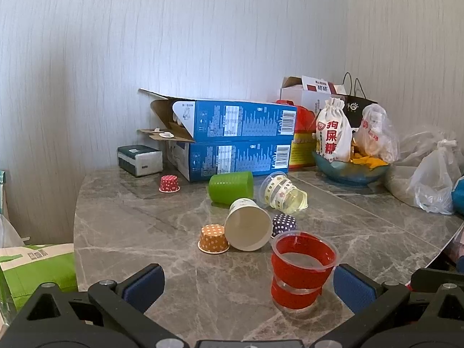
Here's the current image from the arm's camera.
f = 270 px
deeper object, the red translucent plastic cup at <315, 255> vs the white paper cup at <247, 225> ... The white paper cup
width of the orange dotted cup at <213, 242> in scene ... 4.0 centimeters
distance from camera to the green cup at <225, 187> ... 52.2 centimeters
the orange dotted cup at <213, 242> depth estimate ... 38.5 centimeters
